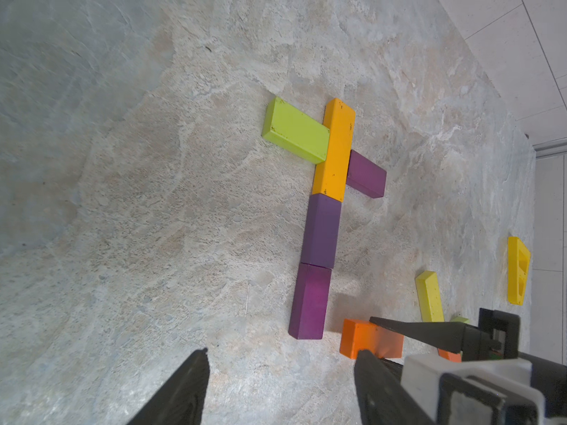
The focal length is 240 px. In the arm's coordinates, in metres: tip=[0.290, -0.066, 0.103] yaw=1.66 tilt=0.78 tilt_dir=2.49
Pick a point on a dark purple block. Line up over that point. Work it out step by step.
Dark purple block: pixel (320, 229)
Going straight down, the gripper lands at: (214, 308)
Offset right in the picture ≈ 0.089 m
Offset up in the picture ≈ 0.054 m
Picture right, in the arm's axes = (cos(yaw), sin(yaw)) = (cos(1.66), sin(1.66)) = (-0.089, 0.996)
Picture up, in the arm's axes = (-sin(yaw), cos(yaw)) = (-0.996, -0.089)
Move = offset right × picture right + offset up × picture up = 0.089 × (-0.089, 0.996) + 0.054 × (-0.996, -0.089) = (-0.062, 0.084) m
New position = tip + move = (0.290, -0.066) + (-0.062, 0.084) = (0.228, 0.018) m
Length of the move = √((-0.062)² + 0.084²) = 0.104 m
Lined up before moving (within 0.02 m)? 0.104 ≥ 0.02, so no
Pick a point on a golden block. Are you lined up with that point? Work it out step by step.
Golden block: pixel (336, 151)
Going straight down, the gripper lands at: (214, 308)
Offset right in the picture ≈ 0.106 m
Offset up in the picture ≈ 0.123 m
Picture right, in the arm's axes = (cos(yaw), sin(yaw)) = (cos(1.66), sin(1.66)) = (-0.089, 0.996)
Picture up, in the arm's axes = (-sin(yaw), cos(yaw)) = (-0.996, -0.089)
Move = offset right × picture right + offset up × picture up = 0.106 × (-0.089, 0.996) + 0.123 × (-0.996, -0.089) = (-0.132, 0.095) m
New position = tip + move = (0.290, -0.066) + (-0.132, 0.095) = (0.158, 0.029) m
Length of the move = √((-0.132)² + 0.095²) = 0.163 m
Lined up (within 0.02 m)? 0.163 ≥ 0.02, so no
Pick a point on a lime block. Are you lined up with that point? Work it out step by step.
Lime block: pixel (297, 129)
Going straight down, the gripper lands at: (214, 308)
Offset right in the picture ≈ 0.062 m
Offset up in the picture ≈ 0.132 m
Picture right, in the arm's axes = (cos(yaw), sin(yaw)) = (cos(1.66), sin(1.66)) = (-0.089, 0.996)
Picture up, in the arm's axes = (-sin(yaw), cos(yaw)) = (-0.996, -0.089)
Move = offset right × picture right + offset up × picture up = 0.062 × (-0.089, 0.996) + 0.132 × (-0.996, -0.089) = (-0.137, 0.050) m
New position = tip + move = (0.290, -0.066) + (-0.137, 0.050) = (0.153, -0.016) m
Length of the move = √((-0.137)² + 0.050²) = 0.146 m
Lined up (within 0.02 m)? 0.146 ≥ 0.02, so no
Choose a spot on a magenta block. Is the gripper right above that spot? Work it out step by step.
Magenta block: pixel (310, 301)
Going straight down, the gripper lands at: (214, 308)
Offset right in the picture ≈ 0.077 m
Offset up in the picture ≈ -0.003 m
Picture right, in the arm's axes = (cos(yaw), sin(yaw)) = (cos(1.66), sin(1.66)) = (-0.089, 0.996)
Picture up, in the arm's axes = (-sin(yaw), cos(yaw)) = (-0.996, -0.089)
Move = offset right × picture right + offset up × picture up = 0.077 × (-0.089, 0.996) + (-0.003) × (-0.996, -0.089) = (-0.004, 0.077) m
New position = tip + move = (0.290, -0.066) + (-0.004, 0.077) = (0.286, 0.011) m
Length of the move = √((-0.004)² + 0.077²) = 0.077 m
Lined up (within 0.02 m)? 0.077 ≥ 0.02, so no
